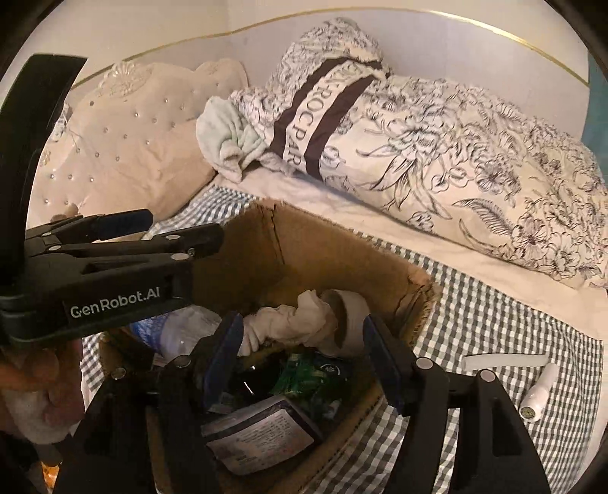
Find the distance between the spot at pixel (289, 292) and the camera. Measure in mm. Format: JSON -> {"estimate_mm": 358}
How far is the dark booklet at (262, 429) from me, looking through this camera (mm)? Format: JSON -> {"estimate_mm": 177}
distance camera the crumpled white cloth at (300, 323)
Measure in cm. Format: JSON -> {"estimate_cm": 26.7}
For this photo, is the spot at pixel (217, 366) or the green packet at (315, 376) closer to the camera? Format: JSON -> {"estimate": "spot at pixel (217, 366)"}
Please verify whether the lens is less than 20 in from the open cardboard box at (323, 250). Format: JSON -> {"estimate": true}
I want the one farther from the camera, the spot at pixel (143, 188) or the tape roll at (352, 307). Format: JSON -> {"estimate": "spot at pixel (143, 188)"}
